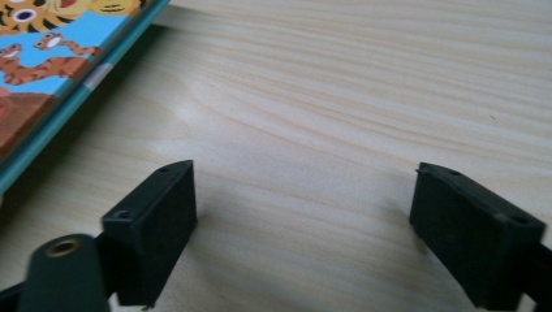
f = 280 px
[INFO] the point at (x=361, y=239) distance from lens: 9.9 cm
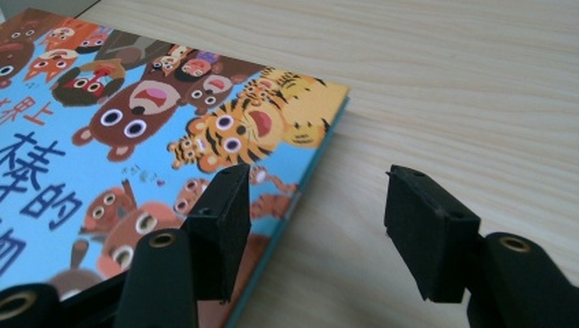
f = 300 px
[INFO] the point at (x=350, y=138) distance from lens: 17.0 cm
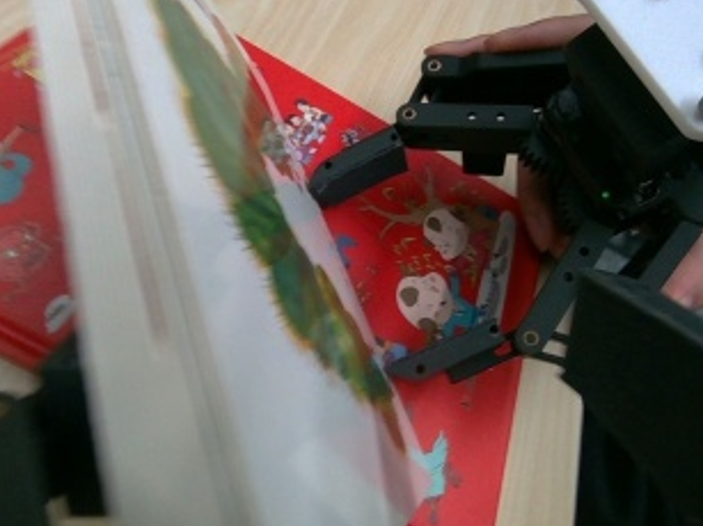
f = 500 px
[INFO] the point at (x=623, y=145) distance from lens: 14.8 cm
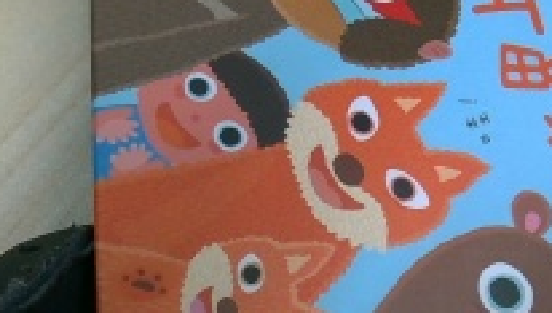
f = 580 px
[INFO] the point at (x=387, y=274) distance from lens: 7.7 cm
